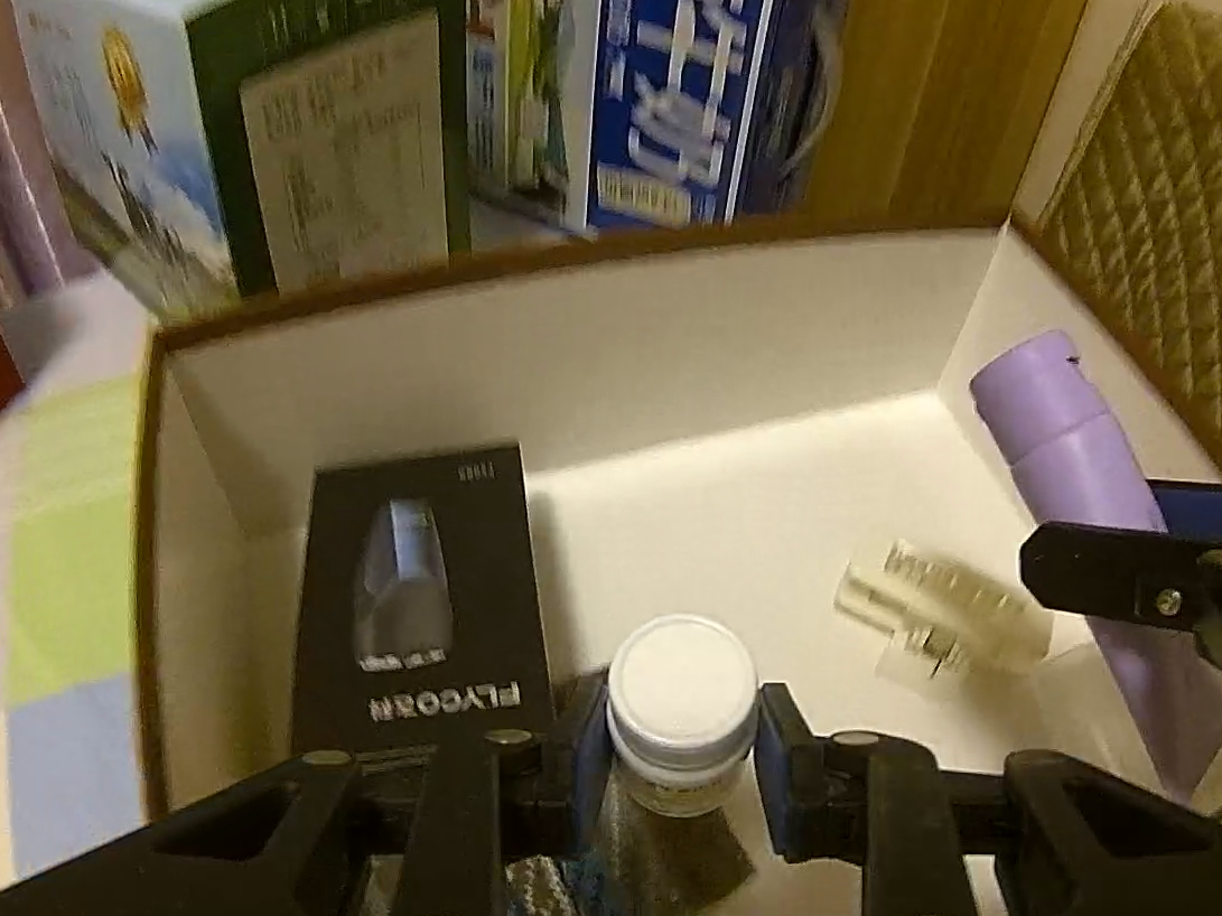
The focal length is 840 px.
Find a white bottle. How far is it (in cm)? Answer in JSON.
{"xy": [680, 679], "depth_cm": 12.8}
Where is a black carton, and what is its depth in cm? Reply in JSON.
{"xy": [418, 614], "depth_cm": 24.4}
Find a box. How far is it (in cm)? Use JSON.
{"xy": [250, 73], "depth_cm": 23.2}
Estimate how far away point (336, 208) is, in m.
0.31
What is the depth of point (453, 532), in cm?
26.9
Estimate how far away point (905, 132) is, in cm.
66.9
